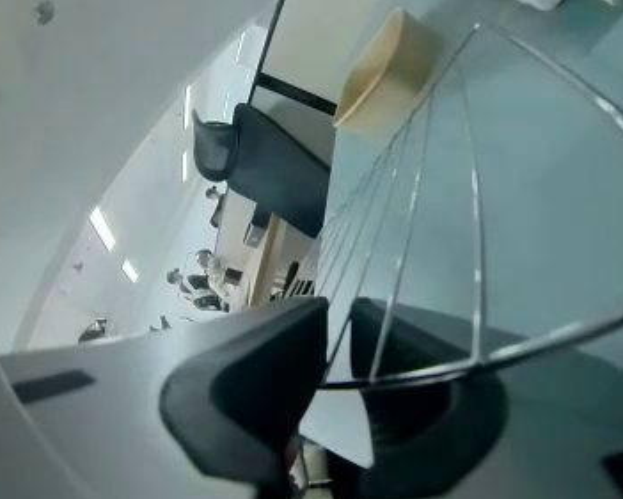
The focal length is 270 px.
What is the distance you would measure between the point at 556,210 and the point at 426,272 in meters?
0.090

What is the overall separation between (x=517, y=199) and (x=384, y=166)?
17.2cm

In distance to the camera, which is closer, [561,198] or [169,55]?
[561,198]

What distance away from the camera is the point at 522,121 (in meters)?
0.105

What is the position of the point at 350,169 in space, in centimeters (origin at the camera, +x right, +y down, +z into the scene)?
(5.5, -11.1, 36.4)

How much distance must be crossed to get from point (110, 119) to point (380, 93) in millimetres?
2919

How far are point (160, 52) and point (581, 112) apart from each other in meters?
3.820

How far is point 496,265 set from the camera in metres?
0.117

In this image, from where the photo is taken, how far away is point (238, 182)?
1039mm

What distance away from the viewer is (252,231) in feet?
4.281

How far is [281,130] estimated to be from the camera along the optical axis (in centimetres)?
68.3

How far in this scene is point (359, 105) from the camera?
0.848 ft

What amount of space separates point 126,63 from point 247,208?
8.366ft

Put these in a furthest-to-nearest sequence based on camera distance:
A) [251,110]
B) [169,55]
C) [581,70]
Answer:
[169,55]
[251,110]
[581,70]

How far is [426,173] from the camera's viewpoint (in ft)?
0.618

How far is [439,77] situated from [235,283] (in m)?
2.023

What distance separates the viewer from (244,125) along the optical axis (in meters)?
0.732

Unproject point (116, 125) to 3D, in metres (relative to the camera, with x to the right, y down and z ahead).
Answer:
(-1.928, -1.051, 2.119)

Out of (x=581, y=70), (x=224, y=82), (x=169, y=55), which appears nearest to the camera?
(x=581, y=70)

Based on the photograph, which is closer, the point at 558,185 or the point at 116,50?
the point at 558,185

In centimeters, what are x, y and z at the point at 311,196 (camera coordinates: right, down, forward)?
(-0.1, -17.2, 87.1)

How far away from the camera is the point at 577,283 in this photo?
76mm

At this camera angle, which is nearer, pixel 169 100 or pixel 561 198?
pixel 561 198
